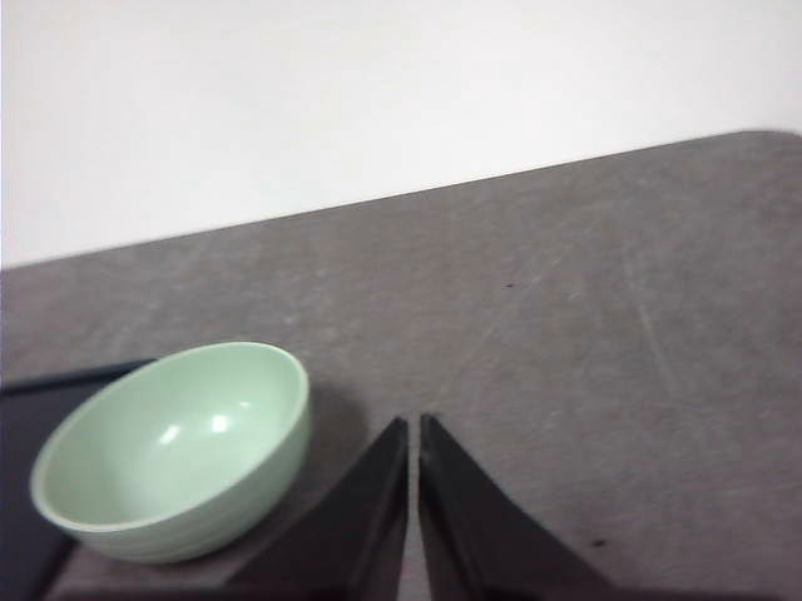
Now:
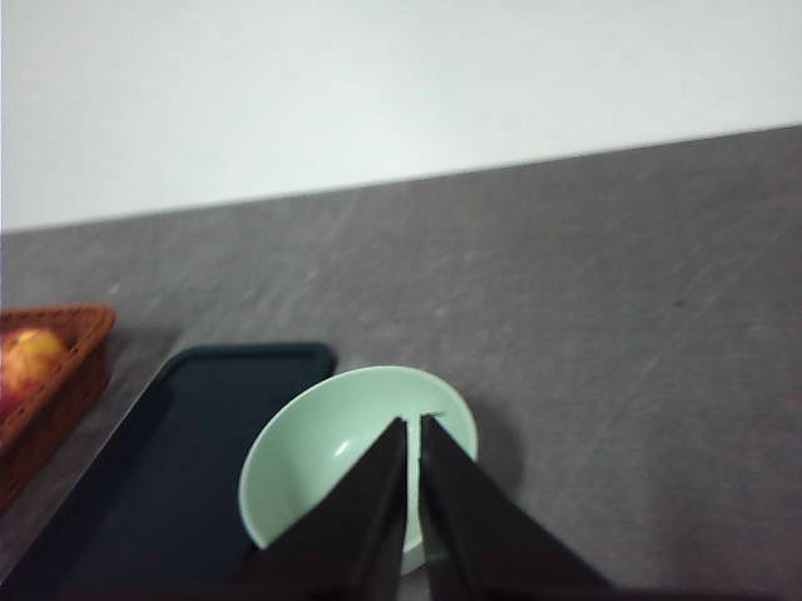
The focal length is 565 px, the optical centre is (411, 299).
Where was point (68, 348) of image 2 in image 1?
out of view
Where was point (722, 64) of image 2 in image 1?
[532, 104]
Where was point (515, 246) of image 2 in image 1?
[365, 260]
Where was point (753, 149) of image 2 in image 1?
[568, 175]
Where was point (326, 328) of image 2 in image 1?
[165, 347]
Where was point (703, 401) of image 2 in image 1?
[533, 353]
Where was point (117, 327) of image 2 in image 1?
out of view
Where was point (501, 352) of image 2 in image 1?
[349, 342]
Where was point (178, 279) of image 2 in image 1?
out of view
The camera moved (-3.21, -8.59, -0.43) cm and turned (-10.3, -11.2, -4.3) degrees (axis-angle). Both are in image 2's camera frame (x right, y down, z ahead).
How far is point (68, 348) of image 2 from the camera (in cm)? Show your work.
Same point in image 1: out of view, so can't triangulate
Depth by eye ≈ 50.6 cm
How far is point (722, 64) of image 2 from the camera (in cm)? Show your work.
Same point in image 1: (532, 104)
Lens distortion: small
With the camera's turn undone = (532, 104) rotated by (10.3, 11.2, 4.3) degrees = (692, -22)
Parallax in y = -22 - 64 = -86 px
Pixels from centre = -22 - 299 = -321 px
Depth = (focal length · move down - pixels from centre · move ahead) / parallax = (565 · (-8.59) - (-321) · (-0.43)) / (-86) = (-4853.35 - 138.03) / (-86) = -4991.38 / (-86) = 58.0 cm
